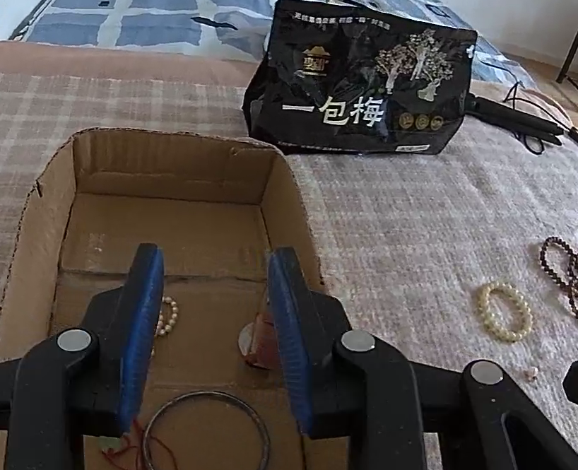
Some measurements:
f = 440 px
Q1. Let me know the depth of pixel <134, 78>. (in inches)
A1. 17.9 inches

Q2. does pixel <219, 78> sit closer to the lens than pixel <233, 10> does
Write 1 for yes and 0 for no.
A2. 1

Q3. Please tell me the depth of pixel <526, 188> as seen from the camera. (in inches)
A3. 19.3 inches

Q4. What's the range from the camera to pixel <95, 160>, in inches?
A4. 12.0 inches

